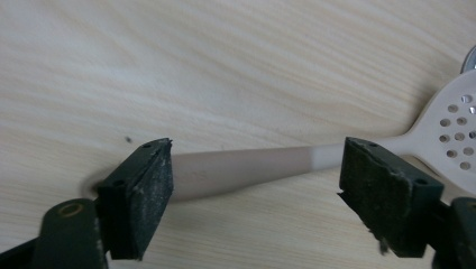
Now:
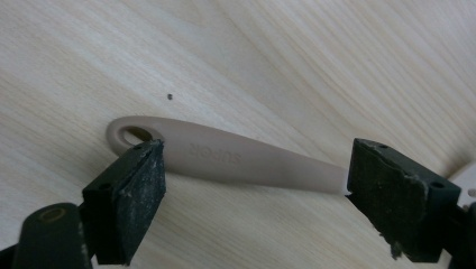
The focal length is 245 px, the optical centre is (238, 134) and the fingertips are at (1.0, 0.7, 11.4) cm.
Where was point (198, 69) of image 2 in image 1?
[145, 105]
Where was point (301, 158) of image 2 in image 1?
[274, 152]
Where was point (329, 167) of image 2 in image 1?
[304, 150]
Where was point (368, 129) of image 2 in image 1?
[327, 100]
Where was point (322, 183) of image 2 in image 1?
[300, 166]
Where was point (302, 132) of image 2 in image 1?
[264, 126]
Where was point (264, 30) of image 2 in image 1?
[196, 47]
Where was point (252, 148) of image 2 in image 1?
[223, 160]
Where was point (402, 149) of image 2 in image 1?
[366, 107]
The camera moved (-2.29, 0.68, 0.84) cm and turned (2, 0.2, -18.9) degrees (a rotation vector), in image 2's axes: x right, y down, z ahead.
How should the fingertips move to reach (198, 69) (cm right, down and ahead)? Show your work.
Same point in image 1: (145, 105)
Lens distortion: small
With the camera's turn undone = (145, 105) rotated by (-2, -0.2, 18.9) degrees = (158, 85)
Shift in x = 158 - 198 = -40 px
Pixels from centre = 158 - 238 = -80 px
Depth = (focal length * move right - pixels from centre * move ahead) / shift = (245 * (-2.29) - (-80) * 0.84) / (-40) = (-561.05 - (-67.2)) / (-40) = -493.85 / (-40) = 12.3 cm
Right of the camera = (x - centre x) * depth / focal length = (198 - 238) * 12.3 / 245 = -2.0 cm
Down from the camera = (y - centre y) * depth / focal length = (69 - 134) * 12.3 / 245 = -3.3 cm
Offset = (right, down, depth) - fingertips = (-2.0, -3.3, 12.3) - (1.0, 0.7, 11.4) = (-3.0, -4.0, 0.9) cm
Between the fingers? no
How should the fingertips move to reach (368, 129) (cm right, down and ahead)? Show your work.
Same point in image 1: (327, 100)
Lens distortion: small
With the camera's turn undone = (327, 100) rotated by (-2, -0.2, 18.9) degrees = (331, 139)
Shift in x = 331 - 368 = -37 px
Pixels from centre = 331 - 238 = 93 px
Depth = (focal length * move right - pixels from centre * move ahead) / shift = (245 * (-2.29) - 93 * 0.84) / (-37) = (-561.05 - 78.12) / (-37) = -639.17 / (-37) = 17.3 cm
Right of the camera = (x - centre x) * depth / focal length = (368 - 238) * 17.3 / 245 = 9.2 cm
Down from the camera = (y - centre y) * depth / focal length = (129 - 134) * 17.3 / 245 = -0.4 cm
Offset = (right, down, depth) - fingertips = (9.2, -0.4, 17.3) - (1.0, 0.7, 11.4) = (8.2, -1.1, 5.9) cm
Between the fingers? no
